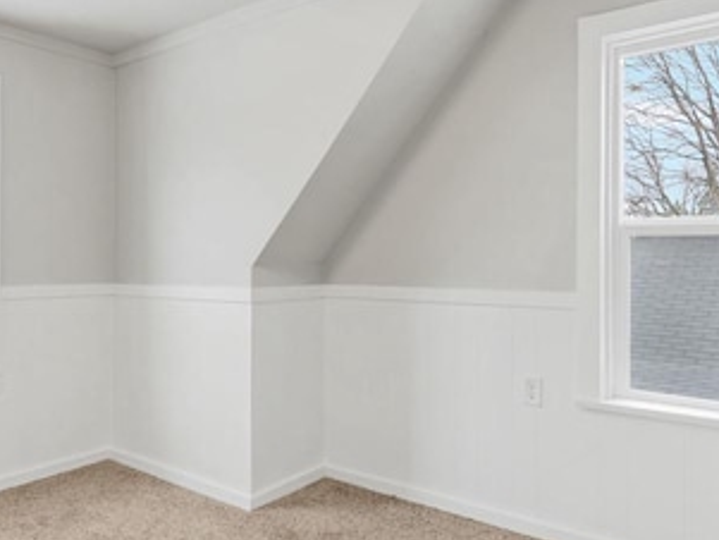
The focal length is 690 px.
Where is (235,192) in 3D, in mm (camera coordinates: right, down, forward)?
(-584, -360, 3159)

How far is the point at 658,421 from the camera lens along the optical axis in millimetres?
2542

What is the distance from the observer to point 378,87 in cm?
273

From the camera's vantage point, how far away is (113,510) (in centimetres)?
303

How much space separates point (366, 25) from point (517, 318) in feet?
4.34

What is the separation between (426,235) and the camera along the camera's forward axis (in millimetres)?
3105

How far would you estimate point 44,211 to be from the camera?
11.3ft

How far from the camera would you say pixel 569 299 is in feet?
8.93

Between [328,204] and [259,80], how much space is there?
64 centimetres

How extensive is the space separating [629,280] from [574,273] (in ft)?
0.66

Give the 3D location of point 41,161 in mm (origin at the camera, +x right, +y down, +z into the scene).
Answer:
(-1638, -558, 3438)

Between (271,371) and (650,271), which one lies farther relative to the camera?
(271,371)

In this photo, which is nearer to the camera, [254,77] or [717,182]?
[717,182]

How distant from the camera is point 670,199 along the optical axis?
103 inches

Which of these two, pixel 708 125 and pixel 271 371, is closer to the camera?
pixel 708 125

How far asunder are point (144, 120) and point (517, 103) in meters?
1.95

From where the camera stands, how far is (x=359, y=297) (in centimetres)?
337

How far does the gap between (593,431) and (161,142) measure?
8.05 feet

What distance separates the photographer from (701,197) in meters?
2.55

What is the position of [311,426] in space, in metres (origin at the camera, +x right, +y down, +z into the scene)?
(-0.25, 0.79, 3.45)

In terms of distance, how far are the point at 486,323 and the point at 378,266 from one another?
0.61 m
